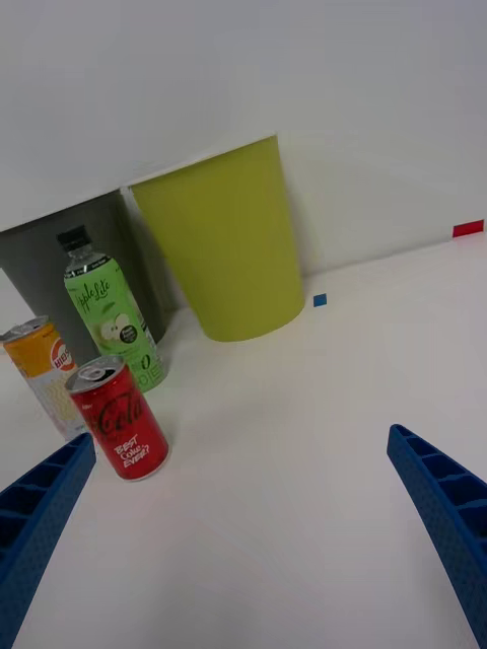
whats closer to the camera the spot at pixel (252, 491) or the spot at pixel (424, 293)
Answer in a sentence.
The spot at pixel (252, 491) is closer to the camera.
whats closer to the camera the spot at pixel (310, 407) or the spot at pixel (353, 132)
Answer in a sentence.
The spot at pixel (310, 407) is closer to the camera.
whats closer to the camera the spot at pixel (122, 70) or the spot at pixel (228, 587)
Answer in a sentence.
The spot at pixel (228, 587) is closer to the camera.
